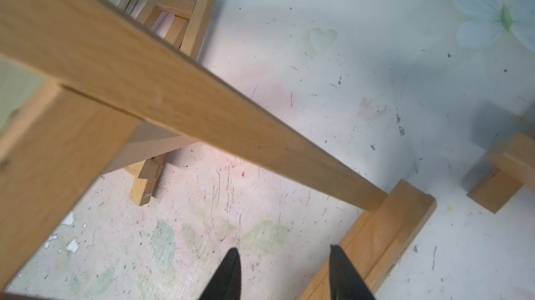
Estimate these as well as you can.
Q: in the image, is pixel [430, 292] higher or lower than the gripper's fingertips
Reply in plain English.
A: In the image, pixel [430, 292] appears lower than the gripper's fingertips.
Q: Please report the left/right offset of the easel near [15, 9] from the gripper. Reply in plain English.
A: My estimate is 4.5 cm to the left.
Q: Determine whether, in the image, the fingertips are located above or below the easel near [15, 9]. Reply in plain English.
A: The fingertips appear below the easel near [15, 9] in the image.
